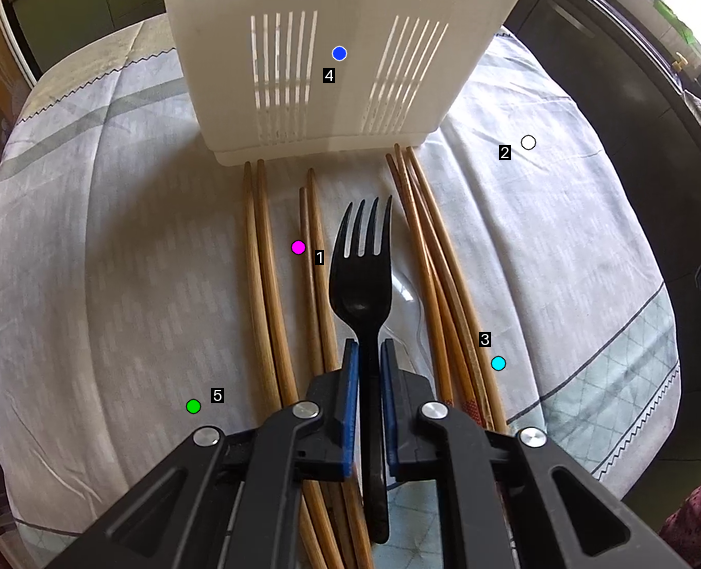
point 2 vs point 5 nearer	point 5
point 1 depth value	16 centimetres
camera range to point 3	16 centimetres
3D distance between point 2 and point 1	20 centimetres
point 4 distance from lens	10 centimetres
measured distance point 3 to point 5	16 centimetres
